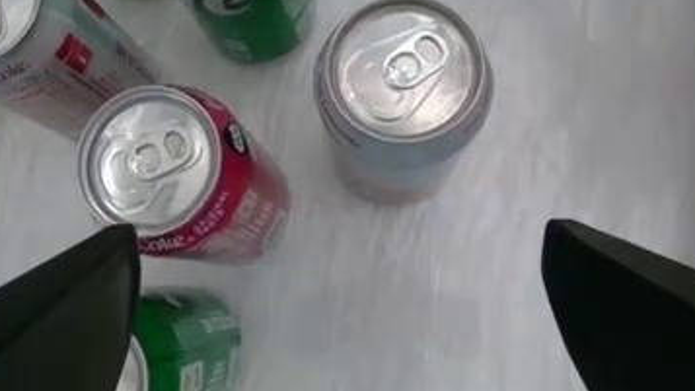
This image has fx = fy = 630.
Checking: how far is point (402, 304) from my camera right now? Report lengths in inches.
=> 13.0 inches
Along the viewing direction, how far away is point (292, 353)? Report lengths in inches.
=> 12.9 inches
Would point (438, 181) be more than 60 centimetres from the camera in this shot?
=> No
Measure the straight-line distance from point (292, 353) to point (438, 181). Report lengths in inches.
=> 4.5 inches
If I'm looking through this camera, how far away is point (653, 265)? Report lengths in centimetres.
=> 8.9 centimetres
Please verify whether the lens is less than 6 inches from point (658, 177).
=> No
